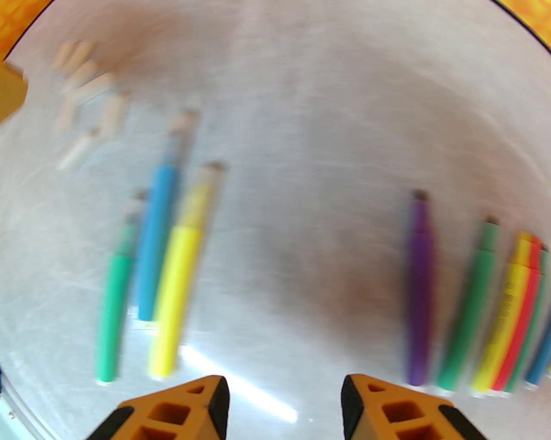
If the green pen at x=463, y=332 were moved to the opposite side of the gripper, would it then be to the left of the gripper from the camera's view?
1) no 2) yes
2) yes
If the yellow pen at x=186, y=236 were stacked directly on top of the green pen at x=463, y=332, which way would the yellow pen at x=186, y=236 have to shift sideways in the image: left or right?
1) left 2) right
2) right
In OpenGL-style texture coordinates with v = 0 at the bottom of the image, which has the greater v, the green pen at x=463, y=332 or the purple pen at x=422, y=242?
1) the purple pen 2) the green pen
1) the purple pen
Scanning the image left to right, which of the purple pen at x=422, y=242 or the yellow pen at x=186, y=236 would the arm reach last?
1) the yellow pen 2) the purple pen
2) the purple pen
If the gripper moved sideways into the purple pen at x=422, y=242, which side of the gripper, left or right, would lead into the contact, as the camera sees it?
1) right 2) left
1) right
Scanning this photo from bottom to top, which do you reach first, the purple pen at x=422, y=242 or the green pen at x=463, y=332?
1) the green pen 2) the purple pen
1) the green pen
